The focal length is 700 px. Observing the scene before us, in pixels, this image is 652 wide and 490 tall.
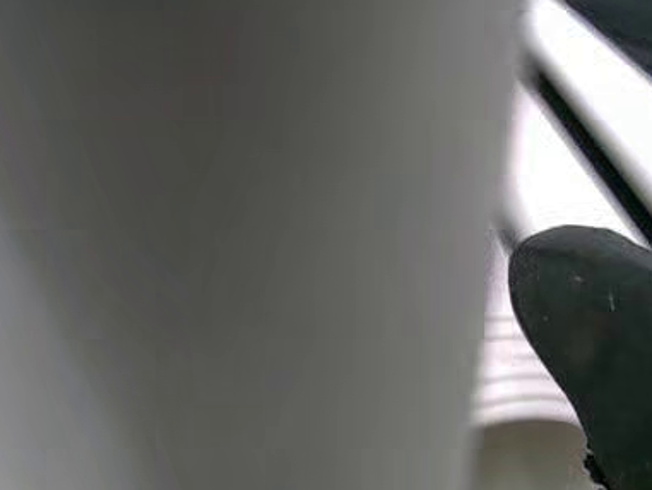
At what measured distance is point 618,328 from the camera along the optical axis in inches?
3.11

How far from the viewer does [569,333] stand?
8.7 centimetres

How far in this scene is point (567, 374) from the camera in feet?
0.293

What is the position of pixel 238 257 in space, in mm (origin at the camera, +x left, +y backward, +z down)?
(7, -54, 1)

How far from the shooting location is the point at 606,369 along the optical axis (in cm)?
8.1

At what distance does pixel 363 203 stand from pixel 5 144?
29 mm

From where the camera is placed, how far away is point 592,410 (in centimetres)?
8.5

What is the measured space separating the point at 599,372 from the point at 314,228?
0.044 m

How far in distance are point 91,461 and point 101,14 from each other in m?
0.038

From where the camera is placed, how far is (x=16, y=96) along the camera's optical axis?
48mm

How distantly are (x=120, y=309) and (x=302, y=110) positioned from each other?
0.069ft

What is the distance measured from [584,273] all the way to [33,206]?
0.063m

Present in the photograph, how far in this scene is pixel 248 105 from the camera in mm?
51

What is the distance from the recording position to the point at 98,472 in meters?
0.060

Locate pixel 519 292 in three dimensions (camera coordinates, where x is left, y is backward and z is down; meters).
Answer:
(-0.027, -0.100, 0.006)

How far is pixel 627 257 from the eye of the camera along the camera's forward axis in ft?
0.270

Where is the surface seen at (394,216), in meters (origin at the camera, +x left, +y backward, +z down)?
(-0.006, -0.062, -0.003)
